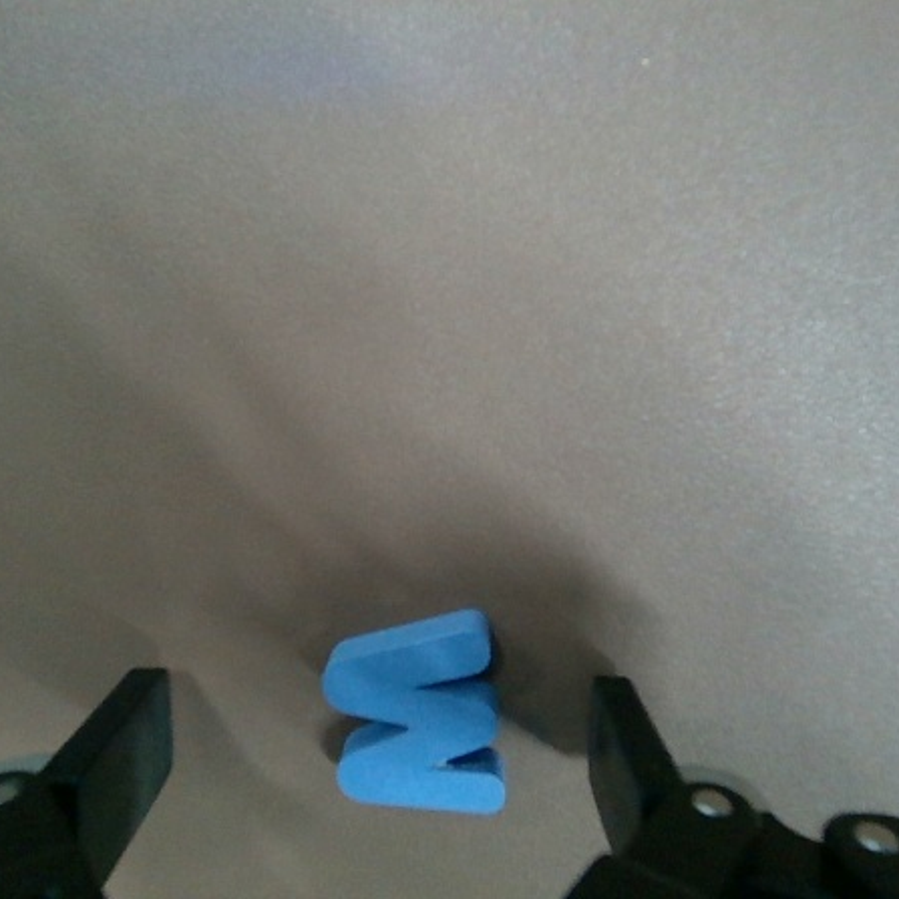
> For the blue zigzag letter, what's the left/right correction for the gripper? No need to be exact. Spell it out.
Nine millimetres right.
